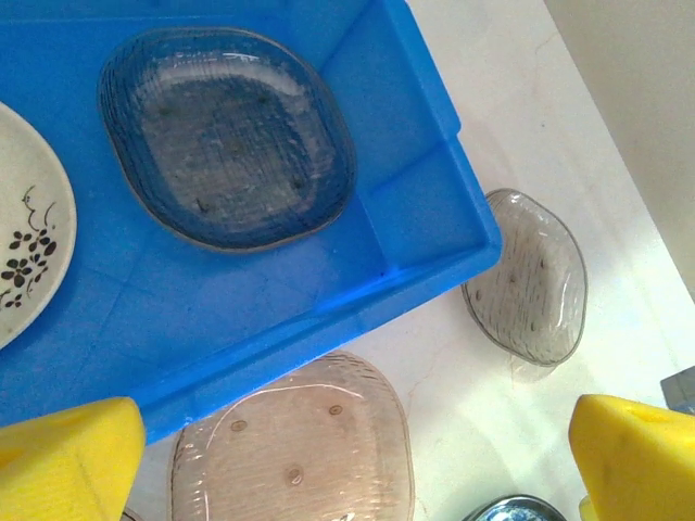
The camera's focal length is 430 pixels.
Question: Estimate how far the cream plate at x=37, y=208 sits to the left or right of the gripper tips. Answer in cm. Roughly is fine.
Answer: 16 cm to the left

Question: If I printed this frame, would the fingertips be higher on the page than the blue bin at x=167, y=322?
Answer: No

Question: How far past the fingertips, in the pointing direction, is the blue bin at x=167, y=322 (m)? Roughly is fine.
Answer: Approx. 0.13 m

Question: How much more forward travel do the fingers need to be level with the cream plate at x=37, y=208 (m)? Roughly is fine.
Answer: Approx. 0.13 m

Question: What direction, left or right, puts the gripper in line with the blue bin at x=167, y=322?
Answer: Left

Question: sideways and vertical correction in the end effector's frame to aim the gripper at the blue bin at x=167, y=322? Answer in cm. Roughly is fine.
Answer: 10 cm to the left, 6 cm down

